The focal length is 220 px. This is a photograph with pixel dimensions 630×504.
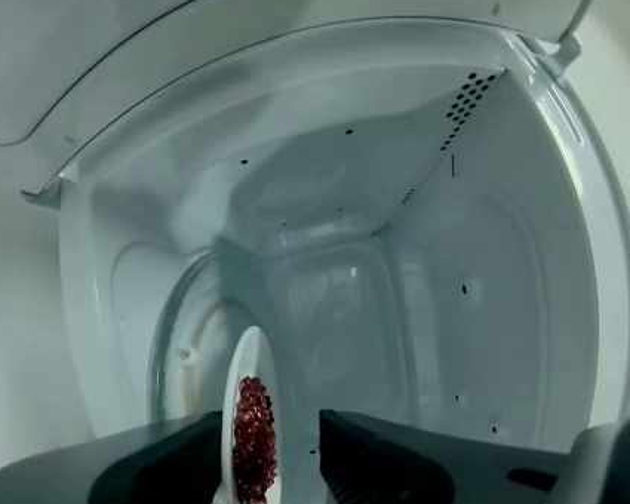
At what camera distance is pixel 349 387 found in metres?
0.263

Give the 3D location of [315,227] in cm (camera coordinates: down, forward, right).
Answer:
(-2.8, 26.3, 0.0)

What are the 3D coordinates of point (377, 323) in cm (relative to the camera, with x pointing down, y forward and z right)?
(9.0, 27.9, 8.2)

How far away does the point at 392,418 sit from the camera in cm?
25.1

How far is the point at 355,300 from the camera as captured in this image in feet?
0.938

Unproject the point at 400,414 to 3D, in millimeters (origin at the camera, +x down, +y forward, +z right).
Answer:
(211, 251, 127)

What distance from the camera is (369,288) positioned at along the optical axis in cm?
28.8

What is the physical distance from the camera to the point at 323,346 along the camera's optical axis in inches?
10.85

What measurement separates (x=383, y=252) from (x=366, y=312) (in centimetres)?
7.9

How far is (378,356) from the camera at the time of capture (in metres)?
0.271

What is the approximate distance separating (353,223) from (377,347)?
15.9cm

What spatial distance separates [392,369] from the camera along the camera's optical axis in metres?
0.266

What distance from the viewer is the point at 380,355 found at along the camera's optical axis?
27.1cm

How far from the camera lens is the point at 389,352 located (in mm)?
271
